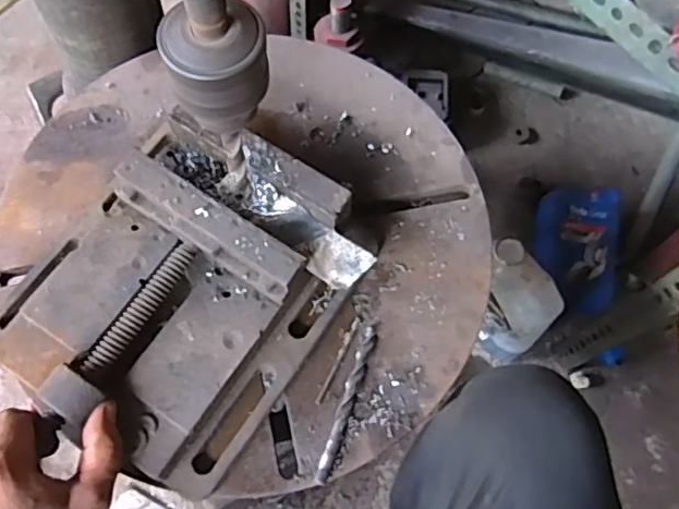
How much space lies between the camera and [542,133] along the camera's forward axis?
3.530ft

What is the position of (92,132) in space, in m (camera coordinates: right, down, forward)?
(-0.211, -0.104, 0.551)

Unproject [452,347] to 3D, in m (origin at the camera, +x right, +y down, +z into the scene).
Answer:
(0.086, 0.070, 0.493)

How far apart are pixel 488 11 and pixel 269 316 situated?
87.7 cm

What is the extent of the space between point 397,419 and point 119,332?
20.5 cm

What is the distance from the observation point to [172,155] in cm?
50.1

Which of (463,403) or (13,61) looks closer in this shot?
(463,403)

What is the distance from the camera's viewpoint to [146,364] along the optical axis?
0.437 metres

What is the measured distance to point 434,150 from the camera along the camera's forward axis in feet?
1.840

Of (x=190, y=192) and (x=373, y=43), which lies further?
(x=373, y=43)

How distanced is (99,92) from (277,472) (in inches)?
14.13

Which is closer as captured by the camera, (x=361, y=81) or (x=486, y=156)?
(x=361, y=81)

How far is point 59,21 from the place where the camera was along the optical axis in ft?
1.744

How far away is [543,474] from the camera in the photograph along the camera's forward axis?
0.410 metres

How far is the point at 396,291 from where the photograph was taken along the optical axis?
0.507 meters

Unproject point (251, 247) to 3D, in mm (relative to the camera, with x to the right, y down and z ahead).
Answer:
(-60, -4, 439)

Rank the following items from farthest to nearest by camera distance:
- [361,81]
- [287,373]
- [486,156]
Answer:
[486,156] > [361,81] > [287,373]

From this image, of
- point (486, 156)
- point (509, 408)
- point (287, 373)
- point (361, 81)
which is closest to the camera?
point (509, 408)

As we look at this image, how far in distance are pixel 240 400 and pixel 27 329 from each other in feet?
0.510

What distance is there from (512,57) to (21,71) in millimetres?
819

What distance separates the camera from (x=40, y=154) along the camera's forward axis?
539 millimetres

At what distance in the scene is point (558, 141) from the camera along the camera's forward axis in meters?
1.067

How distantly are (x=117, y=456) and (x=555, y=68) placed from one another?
942mm
